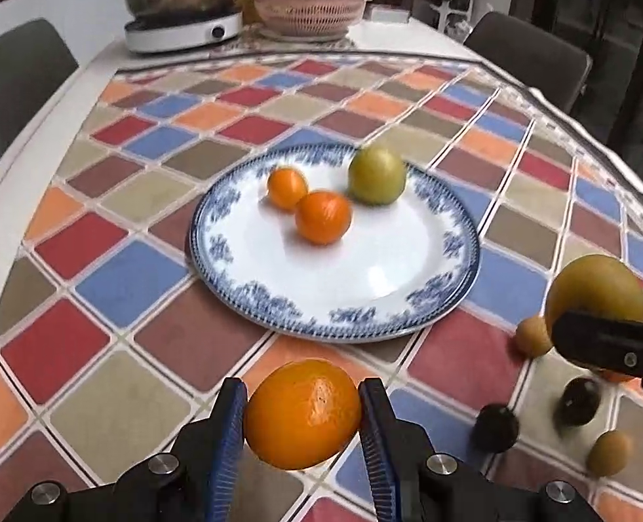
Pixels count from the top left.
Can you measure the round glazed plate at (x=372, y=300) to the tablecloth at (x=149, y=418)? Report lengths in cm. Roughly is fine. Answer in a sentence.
The direct distance between the round glazed plate at (x=372, y=300) and the tablecloth at (x=149, y=418) works out to 15 cm.

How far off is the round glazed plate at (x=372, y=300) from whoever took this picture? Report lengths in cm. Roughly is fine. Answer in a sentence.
The round glazed plate at (x=372, y=300) lies at roughly 26 cm from the camera.

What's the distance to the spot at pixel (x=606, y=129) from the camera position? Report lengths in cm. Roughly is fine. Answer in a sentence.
In camera coordinates, the spot at pixel (x=606, y=129) has a depth of 130 cm.

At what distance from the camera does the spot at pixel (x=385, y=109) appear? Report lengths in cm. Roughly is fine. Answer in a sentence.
As far as I can tell, the spot at pixel (x=385, y=109) is 49 cm from the camera.

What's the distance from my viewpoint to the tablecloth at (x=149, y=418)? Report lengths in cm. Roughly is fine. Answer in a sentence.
The camera sees the tablecloth at (x=149, y=418) at a depth of 20 cm.

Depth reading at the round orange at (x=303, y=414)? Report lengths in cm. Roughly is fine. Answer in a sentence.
In camera coordinates, the round orange at (x=303, y=414) has a depth of 10 cm.

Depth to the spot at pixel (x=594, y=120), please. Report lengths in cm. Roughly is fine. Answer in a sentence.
From the viewpoint of this photo, the spot at pixel (x=594, y=120) is 137 cm away.

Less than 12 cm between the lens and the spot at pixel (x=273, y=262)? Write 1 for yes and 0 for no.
0

